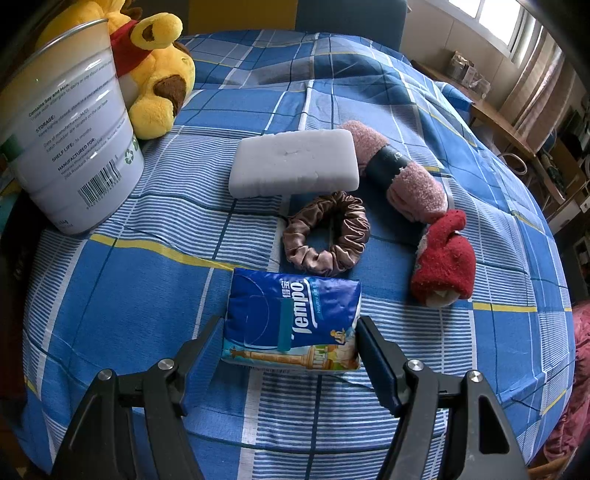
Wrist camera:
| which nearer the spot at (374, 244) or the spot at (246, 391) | spot at (246, 391) |
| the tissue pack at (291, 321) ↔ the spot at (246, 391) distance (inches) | 2.0 |
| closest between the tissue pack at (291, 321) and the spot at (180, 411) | spot at (180, 411) |
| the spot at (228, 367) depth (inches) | 4.6 |
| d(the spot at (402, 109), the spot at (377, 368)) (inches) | 14.3 |
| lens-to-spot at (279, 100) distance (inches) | 10.0 |
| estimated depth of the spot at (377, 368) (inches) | 3.1 |
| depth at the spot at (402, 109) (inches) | 10.6 |
